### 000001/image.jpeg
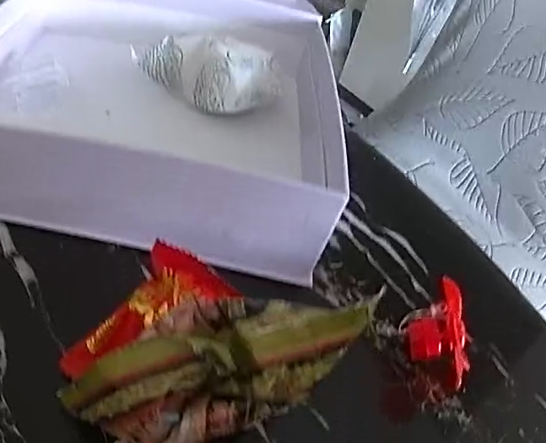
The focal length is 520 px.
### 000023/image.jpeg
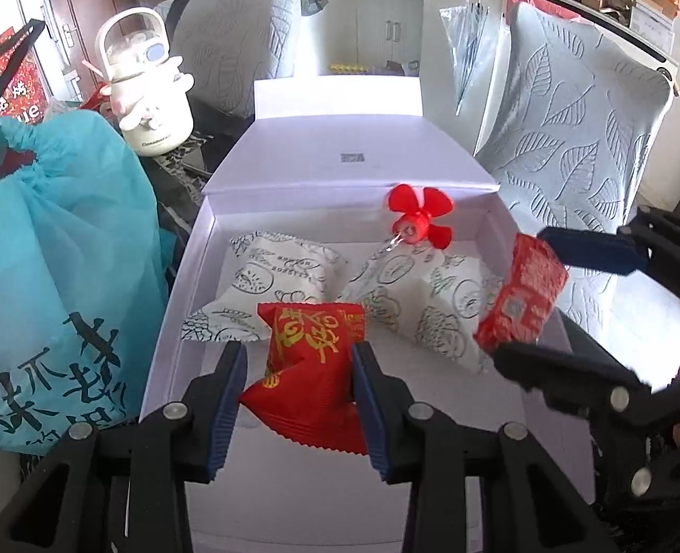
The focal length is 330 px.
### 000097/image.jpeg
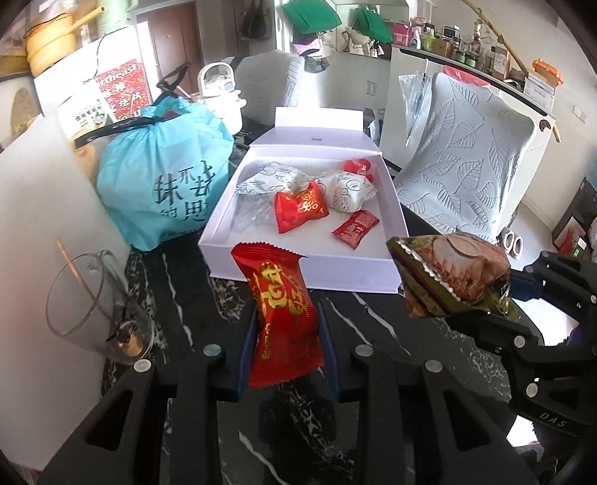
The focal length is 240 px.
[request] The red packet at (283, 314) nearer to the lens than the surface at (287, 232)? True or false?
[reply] True.
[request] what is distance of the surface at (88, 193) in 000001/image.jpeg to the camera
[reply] 228 mm.
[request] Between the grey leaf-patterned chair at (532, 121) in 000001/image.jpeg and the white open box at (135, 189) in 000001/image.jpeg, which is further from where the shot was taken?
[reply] The grey leaf-patterned chair.
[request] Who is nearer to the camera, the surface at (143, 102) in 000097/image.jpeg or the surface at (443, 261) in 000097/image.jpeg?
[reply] The surface at (443, 261) in 000097/image.jpeg.
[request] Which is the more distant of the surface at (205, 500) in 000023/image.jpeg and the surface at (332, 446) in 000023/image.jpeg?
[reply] The surface at (205, 500) in 000023/image.jpeg.
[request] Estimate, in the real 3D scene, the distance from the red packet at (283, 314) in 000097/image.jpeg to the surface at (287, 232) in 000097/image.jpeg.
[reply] 211 mm.
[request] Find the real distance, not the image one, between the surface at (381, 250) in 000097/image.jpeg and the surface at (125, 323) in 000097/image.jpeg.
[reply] 303 mm.
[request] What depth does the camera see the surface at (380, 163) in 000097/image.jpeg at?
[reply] 348 mm.
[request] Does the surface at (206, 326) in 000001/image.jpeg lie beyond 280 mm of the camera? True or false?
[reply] False.
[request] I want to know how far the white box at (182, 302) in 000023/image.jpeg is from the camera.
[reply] 174 mm.
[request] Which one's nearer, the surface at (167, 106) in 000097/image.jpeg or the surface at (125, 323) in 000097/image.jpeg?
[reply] The surface at (125, 323) in 000097/image.jpeg.
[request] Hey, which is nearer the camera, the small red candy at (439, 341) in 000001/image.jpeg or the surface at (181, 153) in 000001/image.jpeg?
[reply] The small red candy at (439, 341) in 000001/image.jpeg.
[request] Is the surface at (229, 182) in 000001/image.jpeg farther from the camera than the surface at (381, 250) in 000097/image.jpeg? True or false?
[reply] False.
